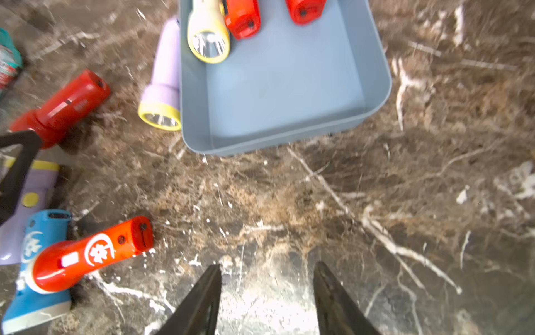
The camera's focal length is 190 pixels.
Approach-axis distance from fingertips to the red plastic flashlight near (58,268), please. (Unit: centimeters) around 6.5 centimeters
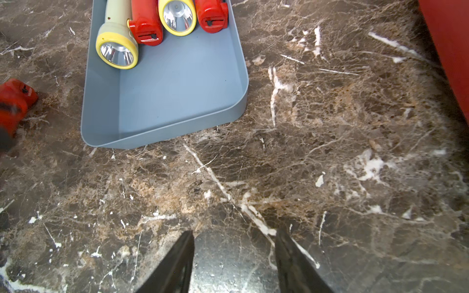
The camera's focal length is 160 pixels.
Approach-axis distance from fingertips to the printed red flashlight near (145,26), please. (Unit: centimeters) around 18.8 centimeters
